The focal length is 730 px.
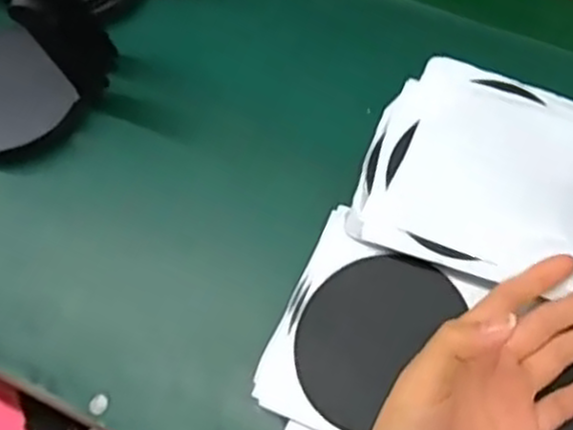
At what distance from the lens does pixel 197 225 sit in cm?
58.6

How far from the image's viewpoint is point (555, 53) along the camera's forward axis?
1.762 ft

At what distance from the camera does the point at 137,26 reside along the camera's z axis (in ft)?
1.87

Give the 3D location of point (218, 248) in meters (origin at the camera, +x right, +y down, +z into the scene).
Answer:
(-0.049, 0.024, 0.589)

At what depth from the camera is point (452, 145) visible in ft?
1.38

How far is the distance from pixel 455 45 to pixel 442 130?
0.17m

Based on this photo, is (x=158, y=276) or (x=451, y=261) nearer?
(x=451, y=261)

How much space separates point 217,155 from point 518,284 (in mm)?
277

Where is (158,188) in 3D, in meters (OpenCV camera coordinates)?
(-0.092, -0.022, 0.577)

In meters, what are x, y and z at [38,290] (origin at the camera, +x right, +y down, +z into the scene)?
(-0.166, 0.049, 0.563)

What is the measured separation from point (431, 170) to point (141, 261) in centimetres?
25.9

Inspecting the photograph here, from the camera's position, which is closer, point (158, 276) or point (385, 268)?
point (385, 268)

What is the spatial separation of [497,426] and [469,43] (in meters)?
0.32

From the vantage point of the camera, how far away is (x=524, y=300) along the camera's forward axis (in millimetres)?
374

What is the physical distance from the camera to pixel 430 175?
415mm

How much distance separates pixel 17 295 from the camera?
1.811ft

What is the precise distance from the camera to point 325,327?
16.46 inches

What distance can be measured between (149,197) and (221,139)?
0.07 metres

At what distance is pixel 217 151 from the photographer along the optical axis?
57.8 cm

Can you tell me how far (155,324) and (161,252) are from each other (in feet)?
0.17
